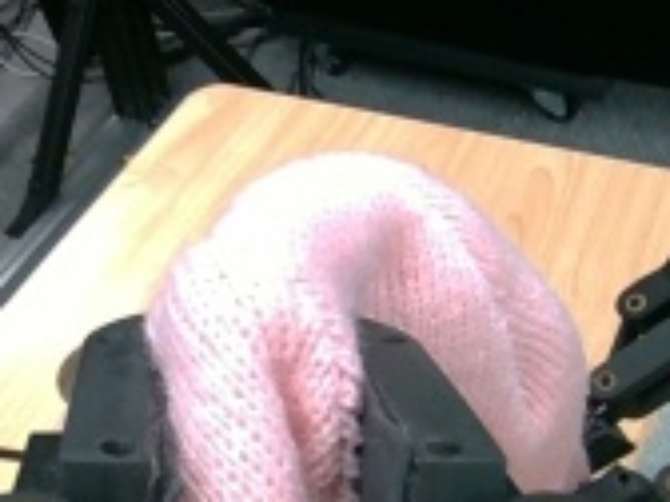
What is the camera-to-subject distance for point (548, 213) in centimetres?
51.3

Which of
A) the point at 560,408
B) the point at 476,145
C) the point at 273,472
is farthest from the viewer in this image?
the point at 476,145

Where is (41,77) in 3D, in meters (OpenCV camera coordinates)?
(-0.588, -0.353, 1.704)

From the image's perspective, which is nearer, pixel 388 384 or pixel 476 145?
pixel 388 384

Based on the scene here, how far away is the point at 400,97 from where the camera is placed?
1596 millimetres

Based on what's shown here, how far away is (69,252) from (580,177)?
299mm

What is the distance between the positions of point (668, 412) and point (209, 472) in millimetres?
378

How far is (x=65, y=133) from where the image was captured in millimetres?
1397

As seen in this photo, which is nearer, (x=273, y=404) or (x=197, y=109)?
(x=273, y=404)

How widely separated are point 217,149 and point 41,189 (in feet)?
3.03

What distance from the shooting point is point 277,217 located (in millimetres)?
108

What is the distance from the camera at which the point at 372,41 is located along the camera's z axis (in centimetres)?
156.4

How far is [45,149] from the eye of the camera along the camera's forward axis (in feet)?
4.57

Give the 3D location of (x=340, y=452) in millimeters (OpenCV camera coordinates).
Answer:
(0, 21, 91)

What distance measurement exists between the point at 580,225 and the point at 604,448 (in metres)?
0.27

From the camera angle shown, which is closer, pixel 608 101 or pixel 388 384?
pixel 388 384

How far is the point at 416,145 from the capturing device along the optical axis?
0.56 meters

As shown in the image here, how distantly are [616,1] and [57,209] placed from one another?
89.4 centimetres

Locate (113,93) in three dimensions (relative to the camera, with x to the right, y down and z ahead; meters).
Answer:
(-0.399, -0.285, 1.546)

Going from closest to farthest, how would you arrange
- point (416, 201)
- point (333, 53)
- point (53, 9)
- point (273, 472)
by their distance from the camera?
point (273, 472)
point (416, 201)
point (53, 9)
point (333, 53)

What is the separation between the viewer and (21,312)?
0.48 m

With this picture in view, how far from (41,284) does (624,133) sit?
1.18 metres

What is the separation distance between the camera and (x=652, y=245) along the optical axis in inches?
19.40
